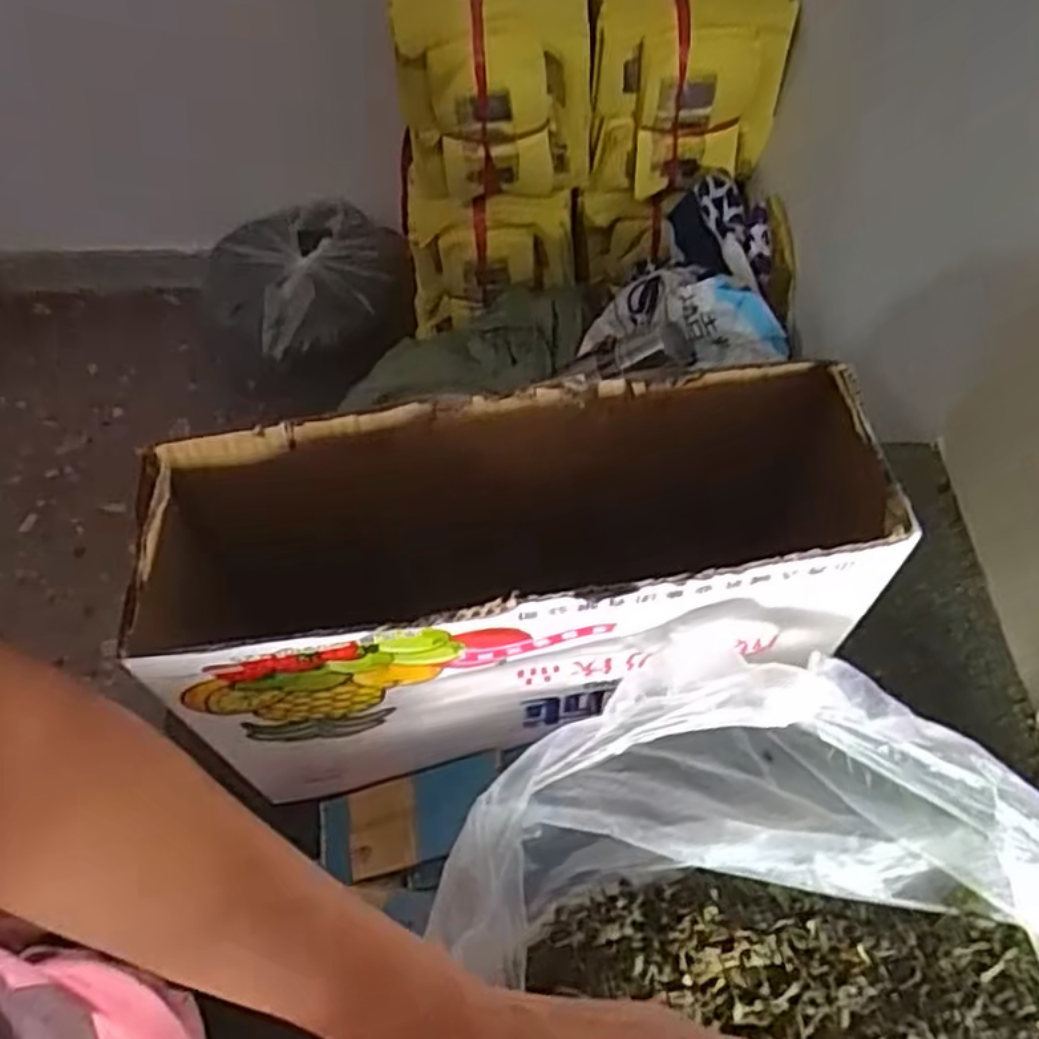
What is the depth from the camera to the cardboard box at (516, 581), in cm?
47.6
